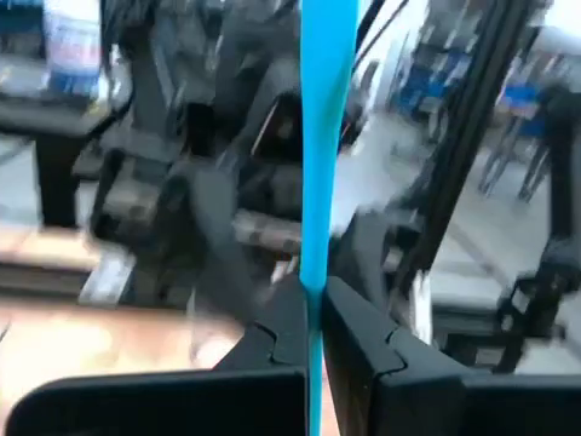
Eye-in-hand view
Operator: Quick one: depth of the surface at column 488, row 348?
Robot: 24.4 in.
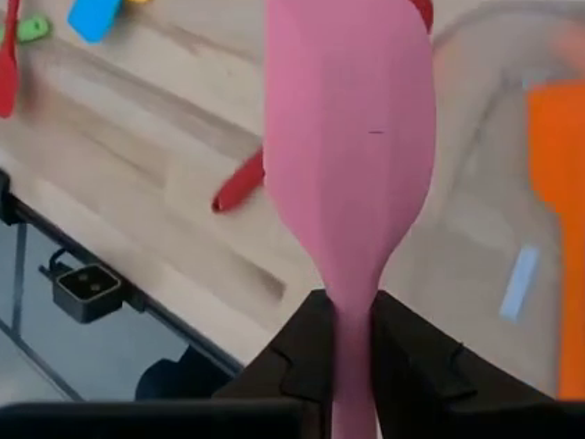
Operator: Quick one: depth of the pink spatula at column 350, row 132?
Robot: 3.6 in.
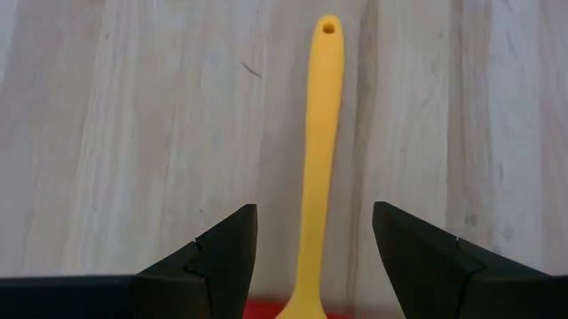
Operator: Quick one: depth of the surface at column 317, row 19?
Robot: 5.9 in.
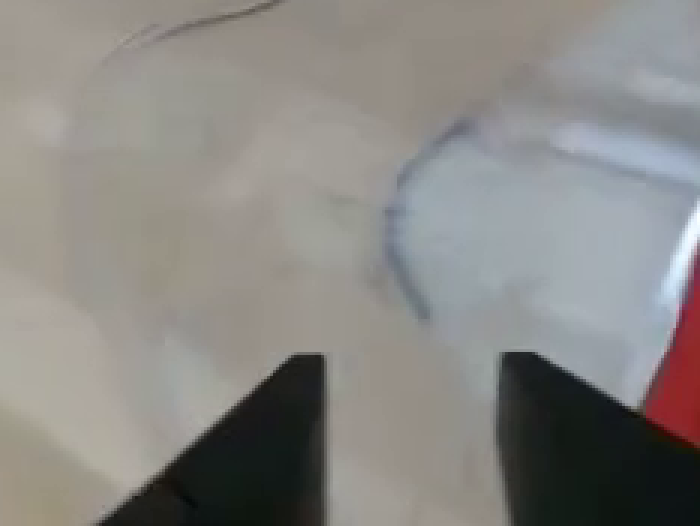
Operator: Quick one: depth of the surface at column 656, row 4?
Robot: 9.7 in.
